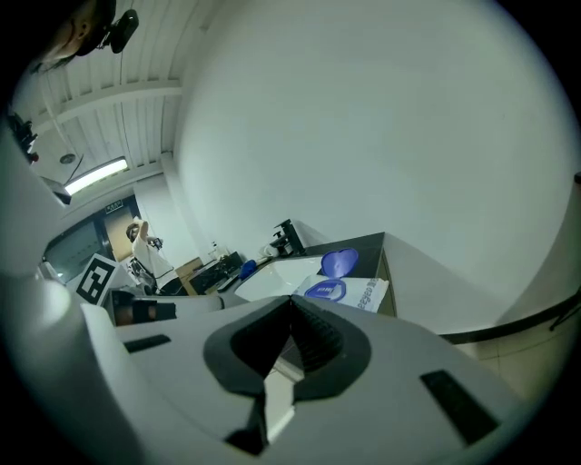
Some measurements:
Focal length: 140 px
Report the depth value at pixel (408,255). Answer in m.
0.411
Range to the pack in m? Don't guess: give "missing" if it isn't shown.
0.235
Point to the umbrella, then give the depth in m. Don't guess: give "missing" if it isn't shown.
missing
